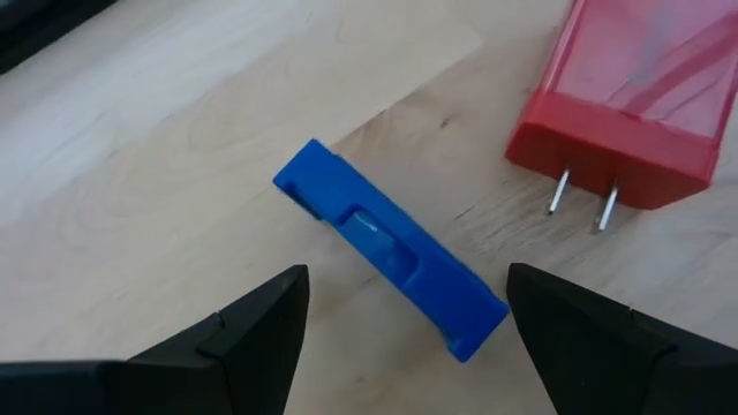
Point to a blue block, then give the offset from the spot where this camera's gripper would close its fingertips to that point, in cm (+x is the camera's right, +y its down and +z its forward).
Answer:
[390,249], offset (-0.6, -1.0, -2.1)

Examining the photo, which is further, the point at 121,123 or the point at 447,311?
the point at 121,123

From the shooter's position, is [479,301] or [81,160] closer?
[479,301]

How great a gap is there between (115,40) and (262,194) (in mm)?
95

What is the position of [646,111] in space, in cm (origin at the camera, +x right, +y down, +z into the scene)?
(6.5, -2.4, 8.8)

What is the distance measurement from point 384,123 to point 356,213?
0.155 feet

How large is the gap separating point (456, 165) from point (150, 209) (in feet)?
0.350

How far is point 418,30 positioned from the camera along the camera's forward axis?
132mm

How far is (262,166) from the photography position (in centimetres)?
12.9

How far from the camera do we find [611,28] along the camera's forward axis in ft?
0.309

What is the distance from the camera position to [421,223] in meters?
0.117

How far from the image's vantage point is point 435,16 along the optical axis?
0.132 metres

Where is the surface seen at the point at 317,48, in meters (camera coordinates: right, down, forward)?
(-0.020, -0.059, 0.136)

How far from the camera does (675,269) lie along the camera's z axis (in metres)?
0.105

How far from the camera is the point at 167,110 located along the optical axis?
5.48 inches

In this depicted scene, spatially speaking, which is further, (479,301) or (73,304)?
(73,304)

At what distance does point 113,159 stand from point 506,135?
0.141 meters

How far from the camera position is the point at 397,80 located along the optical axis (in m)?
0.129
